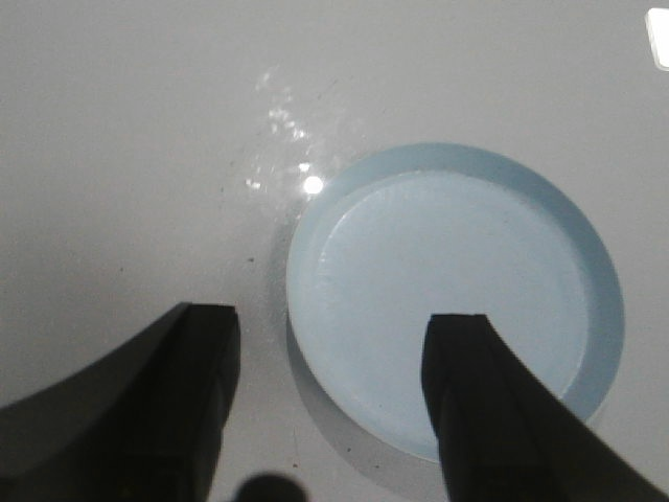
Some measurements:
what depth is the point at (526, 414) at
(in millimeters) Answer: 81 millimeters
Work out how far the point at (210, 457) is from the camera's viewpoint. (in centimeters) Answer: 8.5 centimeters
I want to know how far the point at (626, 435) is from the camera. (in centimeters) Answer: 26.8 centimeters
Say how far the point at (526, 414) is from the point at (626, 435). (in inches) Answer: 9.3 inches
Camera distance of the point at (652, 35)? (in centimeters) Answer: 40.1 centimeters
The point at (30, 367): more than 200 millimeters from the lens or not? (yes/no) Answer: Yes
